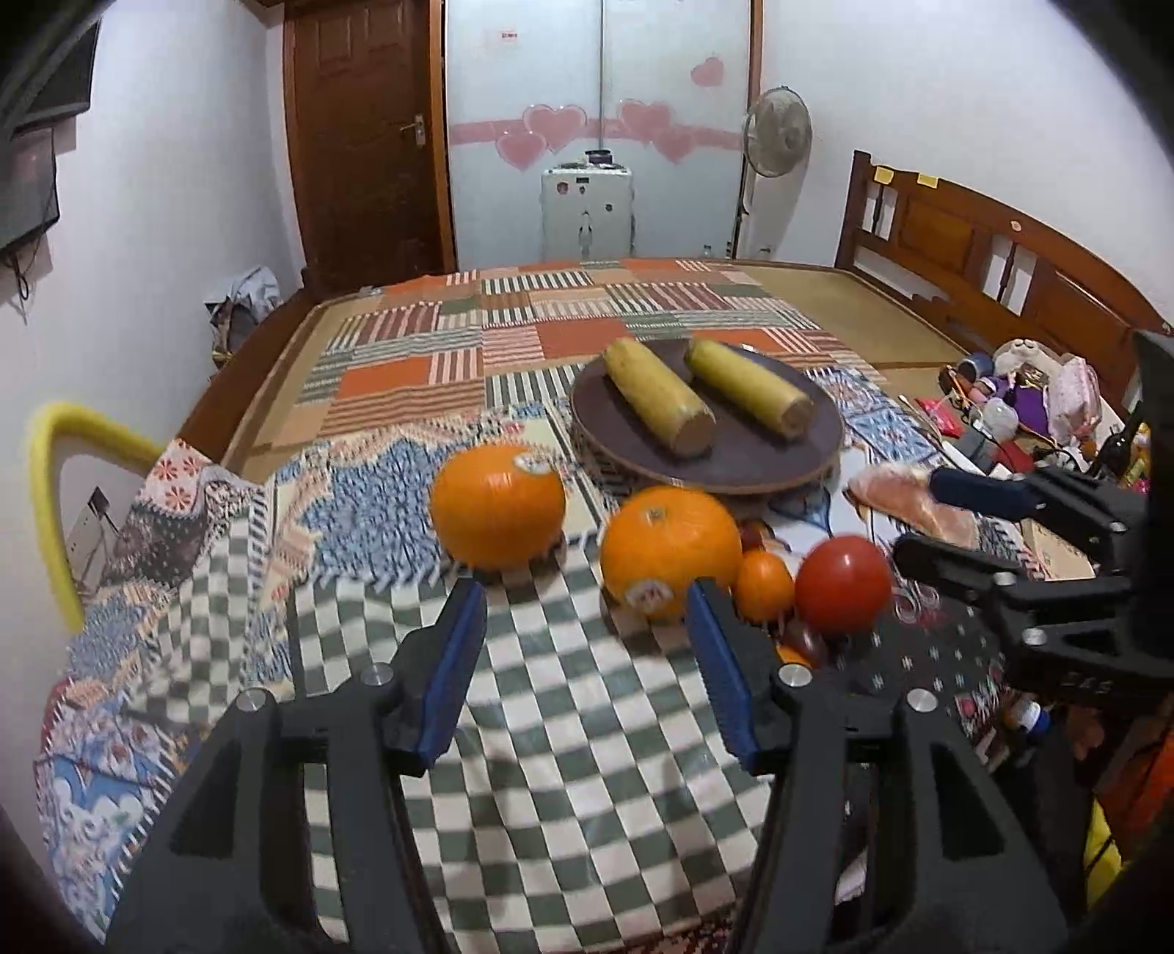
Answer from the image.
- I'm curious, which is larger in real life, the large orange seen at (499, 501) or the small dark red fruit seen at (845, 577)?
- the large orange
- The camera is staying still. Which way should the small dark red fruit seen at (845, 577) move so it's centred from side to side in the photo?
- left
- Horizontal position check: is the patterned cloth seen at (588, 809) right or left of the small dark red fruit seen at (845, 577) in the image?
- left
